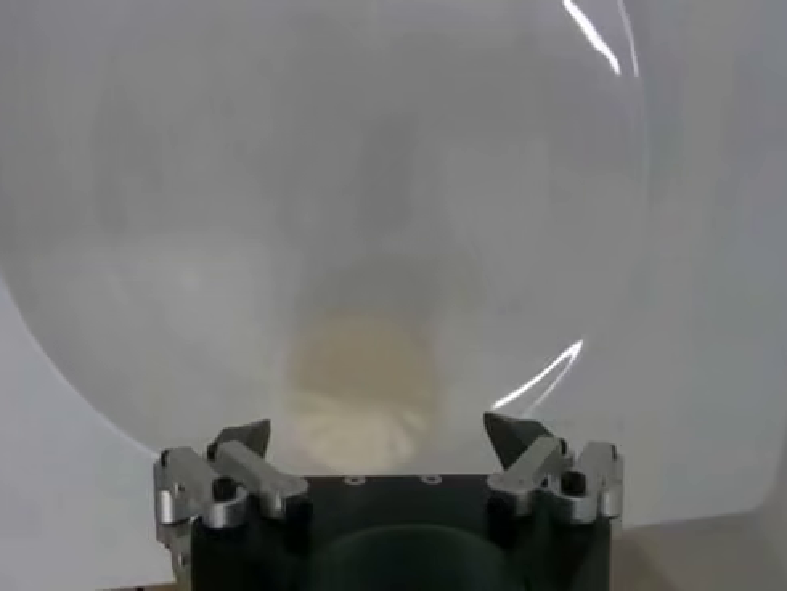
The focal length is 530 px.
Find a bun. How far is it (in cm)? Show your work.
Location: (363, 391)
Edge pixels: (293, 393), (437, 393)
Size in the image = 437 - 293 = 144 px
Real size: about 8.3 cm
Distance from the camera = focal length * real size / size in the image = 530 * 8.3 / 144 = 30.5 cm
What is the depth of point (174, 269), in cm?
25.4
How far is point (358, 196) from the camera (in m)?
0.268
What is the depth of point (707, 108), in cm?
30.7
